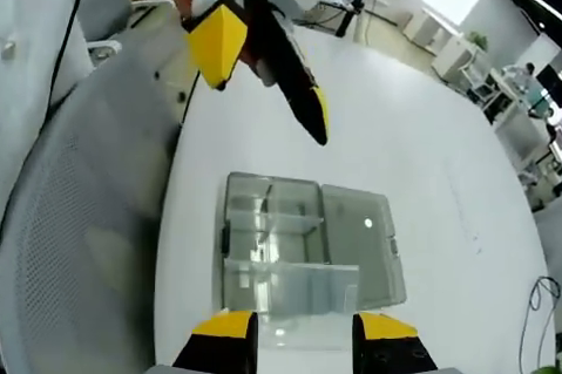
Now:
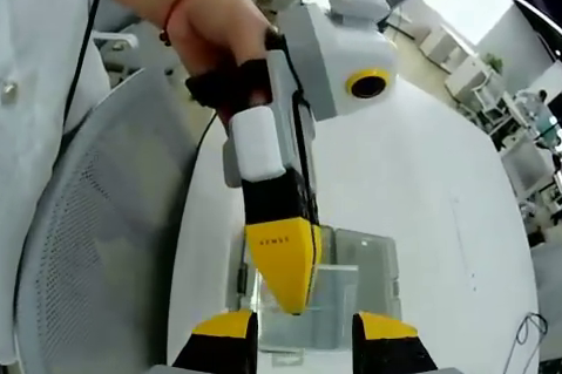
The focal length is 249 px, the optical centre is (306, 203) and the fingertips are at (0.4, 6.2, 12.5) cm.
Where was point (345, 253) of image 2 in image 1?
[334, 213]
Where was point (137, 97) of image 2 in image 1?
[121, 73]
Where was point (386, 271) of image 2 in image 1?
[381, 229]
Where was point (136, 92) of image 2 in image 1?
[120, 68]
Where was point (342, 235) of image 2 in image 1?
[329, 192]
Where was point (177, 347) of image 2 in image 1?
[175, 345]
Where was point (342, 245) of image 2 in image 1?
[329, 204]
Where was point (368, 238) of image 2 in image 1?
[359, 195]
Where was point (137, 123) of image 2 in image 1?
[121, 98]
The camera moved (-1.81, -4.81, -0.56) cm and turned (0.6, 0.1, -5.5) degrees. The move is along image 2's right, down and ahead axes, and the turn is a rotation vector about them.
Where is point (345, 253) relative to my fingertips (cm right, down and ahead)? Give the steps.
In image 1: (334, 213)
Lens distortion: small
Without the rotation = (334, 213) rotated by (-0.6, -0.1, 5.5) degrees = (332, 218)
Shift in y = 218 - 253 = -35 px
Pixels from centre = 218 - 203 = 15 px
Depth = (focal length * move down - pixels from centre * move ahead) / shift = (249 * (-4.81) - 15 * (-0.56)) / (-35) = (-1197.69 - (-8.4)) / (-35) = -1189.29 / (-35) = 34.0 cm
Right of the camera: about 5.5 cm
Down from the camera: about 7.0 cm
From the fingertips = (right, down, depth) - fingertips = (5.5, 7.0, 34.0) - (0.4, 6.2, 12.5) = (5.1, 0.8, 21.5) cm
Between the fingers? no
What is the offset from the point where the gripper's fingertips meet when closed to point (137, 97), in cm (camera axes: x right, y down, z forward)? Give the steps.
In image 1: (121, 73)
Lens distortion: too large to triangulate
Depth: about 20.4 cm
Right of the camera: about -18.0 cm
Down from the camera: about -11.3 cm
From the fingertips = (right, down, depth) - fingertips = (-18.0, -11.3, 20.4) - (0.4, 6.2, 12.5) = (-18.4, -17.5, 7.9) cm
Between the fingers? no
